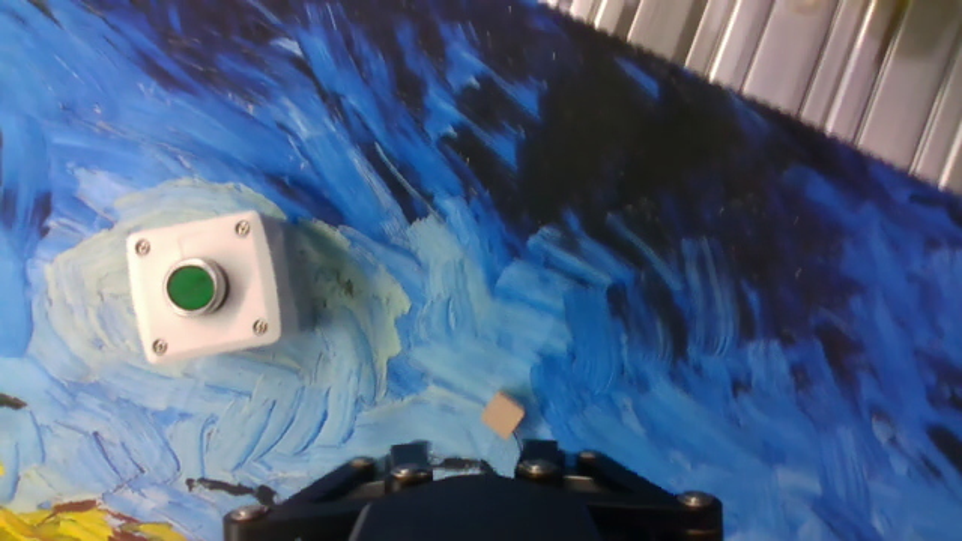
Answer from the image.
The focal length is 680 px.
Question: For my lab report, what is the width of the green round button at pixel <191, 280>?
Answer: 2.2cm

Question: Find the depth of the green round button at pixel <191, 280>.
A: 23.0cm B: 68.2cm C: 33.1cm D: 47.5cm
Answer: C: 33.1cm

Question: What distance separates the green round button at pixel <191, 280> from the tiny tan small block at pixel <502, 415>?
A: 11.0cm B: 6.6cm C: 4.0cm D: 18.4cm
Answer: D: 18.4cm

Question: Estimate depth: the tiny tan small block at pixel <502, 415>.
A: 70.3cm B: 39.5cm C: 125.3cm D: 223.2cm
Answer: B: 39.5cm

